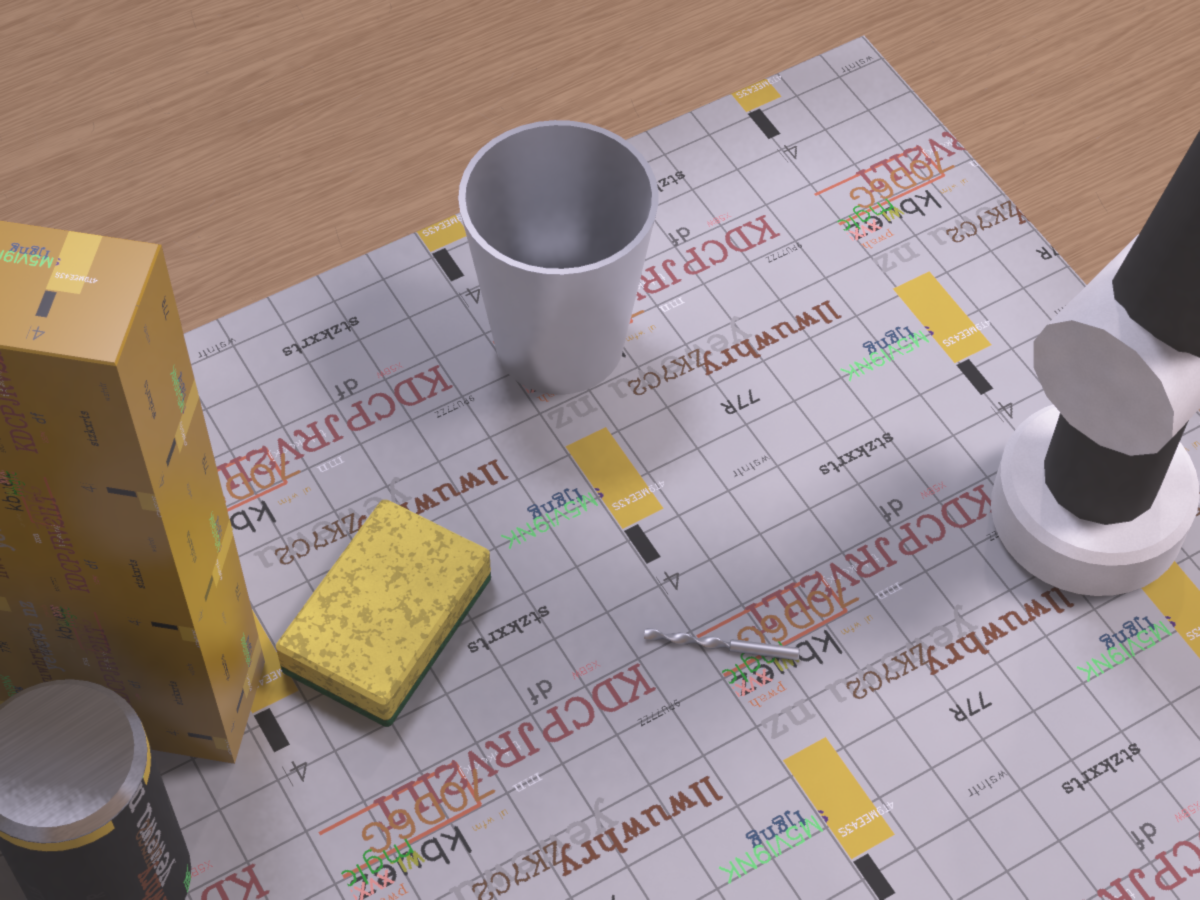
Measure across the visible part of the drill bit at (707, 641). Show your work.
Physical span ≈ 6.8 cm
Endpoints: (645, 633), (798, 654)
Span in the image = √((798 − 645)² + (654 − 633)²) = 154 px
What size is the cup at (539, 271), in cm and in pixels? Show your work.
Physical span ≈ 12.7 cm
Endpoints: (514, 378), (576, 122)
Span in the image = √((576 − 514)² + (378 − 122)²) = 263 px
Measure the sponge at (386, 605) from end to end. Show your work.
Physical span ≈ 9.1 cm
Endpoints: (326, 695), (441, 526)
Span in the image = √((441 − 326)² + (695 − 526)²) = 204 px
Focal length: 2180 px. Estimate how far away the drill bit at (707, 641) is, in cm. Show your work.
Distance = focal length × physical span ÷ span in the image = 2180 × 6.8 ÷ 154 = 96.3 cm
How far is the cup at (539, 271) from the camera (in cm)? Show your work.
Distance = focal length × physical span ÷ span in the image = 2180 × 12.7 ÷ 263 = 105.3 cm
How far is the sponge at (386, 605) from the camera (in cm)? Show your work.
Distance = focal length × physical span ÷ span in the image = 2180 × 9.1 ÷ 204 = 97.2 cm
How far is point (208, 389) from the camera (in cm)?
104.3
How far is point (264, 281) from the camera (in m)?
1.912
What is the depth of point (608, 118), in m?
2.021
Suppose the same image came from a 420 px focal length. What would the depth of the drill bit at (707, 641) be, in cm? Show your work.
Distance = focal length × physical span ÷ span in the image = 420 × 6.8 ÷ 154 = 18.5 cm
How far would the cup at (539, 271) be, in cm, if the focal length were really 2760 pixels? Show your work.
Distance = focal length × physical span ÷ span in the image = 2760 × 12.7 ÷ 263 = 133.3 cm
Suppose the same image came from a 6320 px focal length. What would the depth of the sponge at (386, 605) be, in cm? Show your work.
Distance = focal length × physical span ÷ span in the image = 6320 × 9.1 ÷ 204 = 281.9 cm
